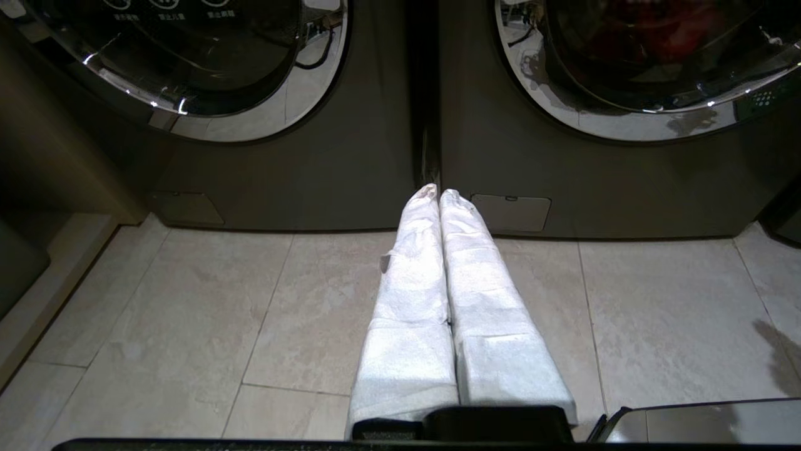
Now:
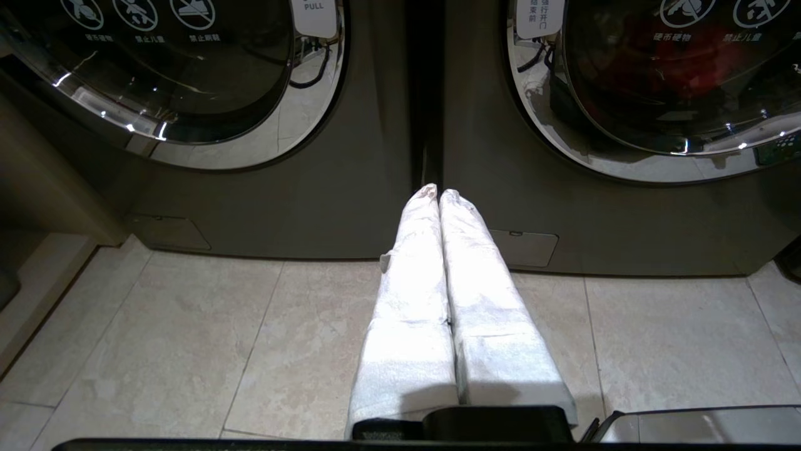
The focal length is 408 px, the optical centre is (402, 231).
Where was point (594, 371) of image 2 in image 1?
[588, 325]
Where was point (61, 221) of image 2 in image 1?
[85, 200]
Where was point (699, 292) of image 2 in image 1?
[687, 252]
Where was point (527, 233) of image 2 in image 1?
[521, 197]
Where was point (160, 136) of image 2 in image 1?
[180, 111]
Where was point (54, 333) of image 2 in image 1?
[82, 303]
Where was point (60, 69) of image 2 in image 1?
[89, 49]
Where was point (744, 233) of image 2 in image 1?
[726, 191]
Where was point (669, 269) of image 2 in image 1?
[658, 230]
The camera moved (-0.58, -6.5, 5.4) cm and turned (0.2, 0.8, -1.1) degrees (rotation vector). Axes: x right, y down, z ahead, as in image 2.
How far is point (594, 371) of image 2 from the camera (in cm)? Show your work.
Same point in image 1: (588, 325)
Lens distortion: small
With the camera's turn undone = (588, 325) rotated by (-0.2, -0.8, 1.1) degrees = (579, 329)
Parallax in y = 329 − 371 = -42 px
Pixels from centre = 329 − 231 = 98 px
Depth = (focal length × move down − pixels from centre × move ahead) ÷ parallax = (408 × (-6.5) − 98 × 5.4) ÷ (-42) = (-2652 − 529.2) ÷ (-42) = -3181.2 ÷ (-42) = 75.7 cm
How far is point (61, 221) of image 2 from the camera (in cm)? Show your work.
Same point in image 1: (85, 200)
Lens distortion: small
With the camera's turn undone = (85, 200) rotated by (-0.2, -0.8, 1.1) degrees = (77, 195)
Parallax in y = 195 − 221 = -26 px
Pixels from centre = 195 − 231 = -36 px
Depth = (focal length × move down − pixels from centre × move ahead) ÷ parallax = (408 × (-6.5) − (-36) × 5.4) ÷ (-26) = (-2652 − (-194.4)) ÷ (-26) = -2457.6 ÷ (-26) = 94.5 cm
